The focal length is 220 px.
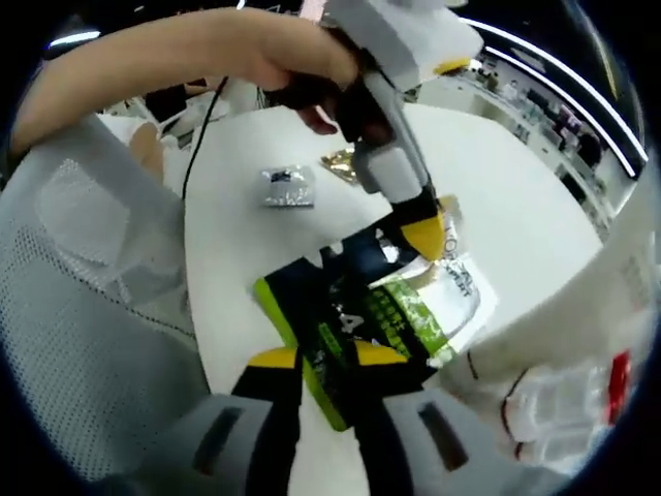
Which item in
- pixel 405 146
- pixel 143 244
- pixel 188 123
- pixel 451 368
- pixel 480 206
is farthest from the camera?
pixel 188 123

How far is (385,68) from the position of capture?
0.071 metres

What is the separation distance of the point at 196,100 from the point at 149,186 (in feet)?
4.555

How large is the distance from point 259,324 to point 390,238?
0.364ft

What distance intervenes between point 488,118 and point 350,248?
3.025m

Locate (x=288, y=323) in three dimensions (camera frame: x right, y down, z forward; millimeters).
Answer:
(-26, 49, 133)

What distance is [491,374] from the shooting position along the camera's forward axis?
0.075 metres

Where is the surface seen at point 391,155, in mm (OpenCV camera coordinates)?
(29, -42, 91)

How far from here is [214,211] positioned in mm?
192

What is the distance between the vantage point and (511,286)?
16.9 cm

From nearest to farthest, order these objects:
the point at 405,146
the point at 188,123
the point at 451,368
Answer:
1. the point at 405,146
2. the point at 451,368
3. the point at 188,123

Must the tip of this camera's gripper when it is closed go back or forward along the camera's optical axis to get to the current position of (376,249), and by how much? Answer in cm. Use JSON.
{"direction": "forward", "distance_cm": 2.5}

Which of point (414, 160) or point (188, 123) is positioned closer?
point (414, 160)

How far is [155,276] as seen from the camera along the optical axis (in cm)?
15.4

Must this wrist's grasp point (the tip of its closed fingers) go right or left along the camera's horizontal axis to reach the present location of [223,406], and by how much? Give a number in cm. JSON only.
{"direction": "left", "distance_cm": 4.7}

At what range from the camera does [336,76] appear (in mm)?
80

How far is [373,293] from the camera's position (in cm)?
14.2

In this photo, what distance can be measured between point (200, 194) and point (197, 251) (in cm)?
7.8

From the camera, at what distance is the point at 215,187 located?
21.2 cm

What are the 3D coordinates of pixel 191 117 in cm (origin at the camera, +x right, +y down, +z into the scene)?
(-81.3, -77.1, 92.5)

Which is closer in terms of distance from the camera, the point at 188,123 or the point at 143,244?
the point at 143,244

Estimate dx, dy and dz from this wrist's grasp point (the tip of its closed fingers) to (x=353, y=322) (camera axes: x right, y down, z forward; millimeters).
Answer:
(5, -7, 5)

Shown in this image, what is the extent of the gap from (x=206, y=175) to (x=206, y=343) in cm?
19.7

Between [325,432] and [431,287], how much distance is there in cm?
12.2

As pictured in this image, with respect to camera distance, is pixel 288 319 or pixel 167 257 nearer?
pixel 288 319

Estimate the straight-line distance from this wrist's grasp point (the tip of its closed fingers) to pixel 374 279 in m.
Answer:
0.043

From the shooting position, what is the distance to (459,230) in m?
0.139
